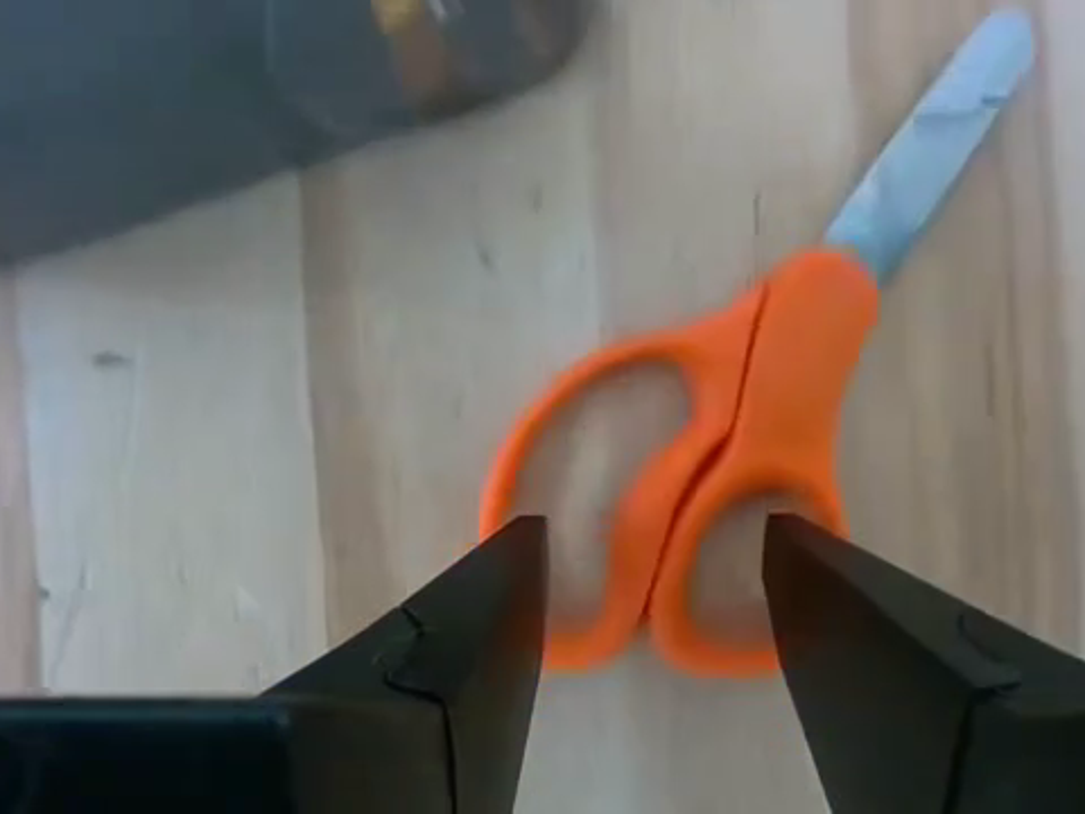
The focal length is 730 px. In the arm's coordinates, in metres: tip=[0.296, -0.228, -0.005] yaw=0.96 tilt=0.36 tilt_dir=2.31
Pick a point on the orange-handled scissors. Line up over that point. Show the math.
Orange-handled scissors: at (701, 487)
Where the gripper would land: (658, 539)
Offset right in the image ≈ 0.006 m
Offset up in the image ≈ 0.008 m
Image right, in the arm's axes = (cos(yaw), sin(yaw)) = (cos(0.96), sin(0.96)) = (0.574, 0.819)
Image up, in the arm's axes = (-sin(yaw), cos(yaw)) = (-0.819, 0.574)
Move = offset right × image right + offset up × image up = 0.006 × (0.574, 0.819) + 0.008 × (-0.819, 0.574) = (-0.003, 0.010) m
Goal = tip + move = (0.296, -0.228) + (-0.003, 0.010) = (0.293, -0.218) m
Length of the move = √((-0.003)² + 0.010²) = 0.010 m
Already lined up (within 0.02 m)? 0.010 < 0.02, so yes
